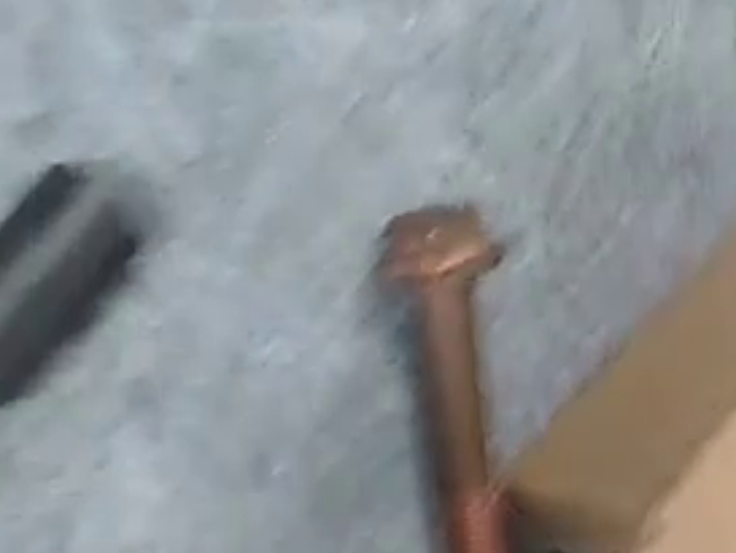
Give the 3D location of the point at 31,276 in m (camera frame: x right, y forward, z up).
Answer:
(-0.046, 0.164, 0.000)

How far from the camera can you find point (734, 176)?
225mm

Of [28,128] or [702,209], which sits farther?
[702,209]

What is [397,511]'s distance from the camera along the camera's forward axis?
20.6cm

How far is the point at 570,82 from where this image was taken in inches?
8.28

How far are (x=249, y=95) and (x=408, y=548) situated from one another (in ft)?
0.262

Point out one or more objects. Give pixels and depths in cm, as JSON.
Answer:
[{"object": "bolt", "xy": [451, 414], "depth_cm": 19.9}]

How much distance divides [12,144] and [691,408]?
0.356 feet

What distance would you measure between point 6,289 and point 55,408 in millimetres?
24

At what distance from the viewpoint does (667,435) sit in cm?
19.0

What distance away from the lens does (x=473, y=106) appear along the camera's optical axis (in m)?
0.204

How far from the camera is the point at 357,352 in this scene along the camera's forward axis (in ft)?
0.654

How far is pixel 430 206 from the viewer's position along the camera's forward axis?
20.2cm

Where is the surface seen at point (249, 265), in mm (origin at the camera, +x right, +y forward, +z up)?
(-18, 191, 2)

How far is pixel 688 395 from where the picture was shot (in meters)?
0.194
